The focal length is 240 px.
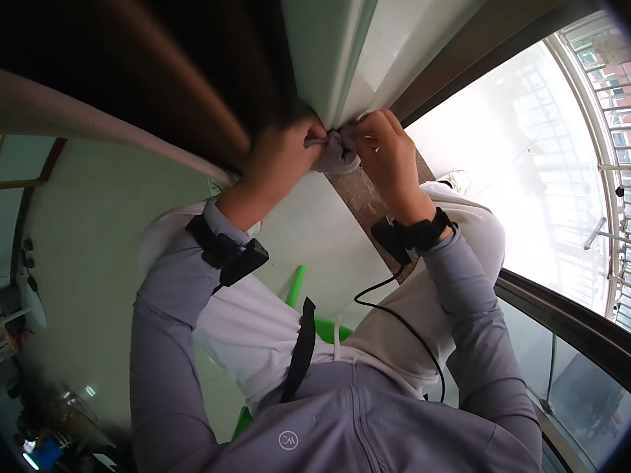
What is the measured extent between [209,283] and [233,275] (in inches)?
1.49

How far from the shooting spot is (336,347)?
388 mm

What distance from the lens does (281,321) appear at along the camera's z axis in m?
0.374

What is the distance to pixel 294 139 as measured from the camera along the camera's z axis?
0.231 meters

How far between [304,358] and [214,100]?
0.371m

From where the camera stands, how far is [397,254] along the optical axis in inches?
12.63

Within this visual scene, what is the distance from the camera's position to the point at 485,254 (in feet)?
0.945

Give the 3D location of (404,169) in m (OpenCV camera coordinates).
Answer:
(0.097, -0.073, 0.244)

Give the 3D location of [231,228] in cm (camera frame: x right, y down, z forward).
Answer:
(-8.7, -0.8, 24.4)

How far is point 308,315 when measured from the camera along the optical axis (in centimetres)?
46.0

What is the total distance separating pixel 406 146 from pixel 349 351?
333 mm

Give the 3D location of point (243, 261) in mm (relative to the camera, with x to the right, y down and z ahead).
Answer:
(-88, 30, 288)

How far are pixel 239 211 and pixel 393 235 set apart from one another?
0.641 ft

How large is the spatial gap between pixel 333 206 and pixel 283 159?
1.603 feet

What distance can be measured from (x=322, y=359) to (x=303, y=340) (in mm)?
46

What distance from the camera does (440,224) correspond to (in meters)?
0.264

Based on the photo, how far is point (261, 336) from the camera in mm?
341

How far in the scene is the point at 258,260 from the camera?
29.6 cm
